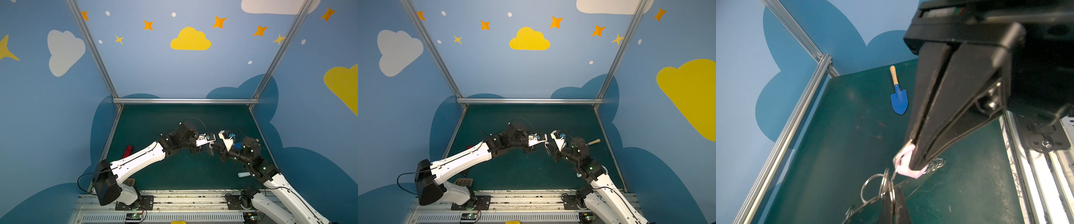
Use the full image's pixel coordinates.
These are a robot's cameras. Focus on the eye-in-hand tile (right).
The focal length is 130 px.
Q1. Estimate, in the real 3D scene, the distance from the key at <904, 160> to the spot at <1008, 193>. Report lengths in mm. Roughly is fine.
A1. approximately 306 mm

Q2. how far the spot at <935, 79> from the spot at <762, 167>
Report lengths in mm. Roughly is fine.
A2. approximately 604 mm

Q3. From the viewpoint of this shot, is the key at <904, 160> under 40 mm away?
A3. no

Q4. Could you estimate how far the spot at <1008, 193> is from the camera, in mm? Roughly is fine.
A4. approximately 257 mm

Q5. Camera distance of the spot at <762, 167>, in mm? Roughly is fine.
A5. approximately 424 mm

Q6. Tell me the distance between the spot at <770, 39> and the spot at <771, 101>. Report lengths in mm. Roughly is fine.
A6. approximately 202 mm

